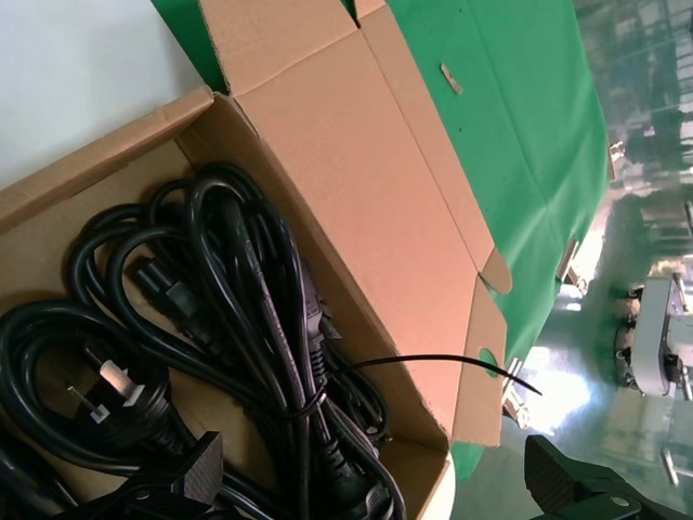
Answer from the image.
From where the picture was taken, the moulded three-pin plug located at x=109, y=391 is about 15.8 cm away.
Taking the point at x=205, y=112 as the reference, the point at x=545, y=319 is farther away by 31.6 cm.
Seen from the camera, of the point at x=484, y=221 and the point at x=666, y=53 the further one is the point at x=666, y=53.
The distance from the camera to the point at x=394, y=38 comes out to 33.3 cm.
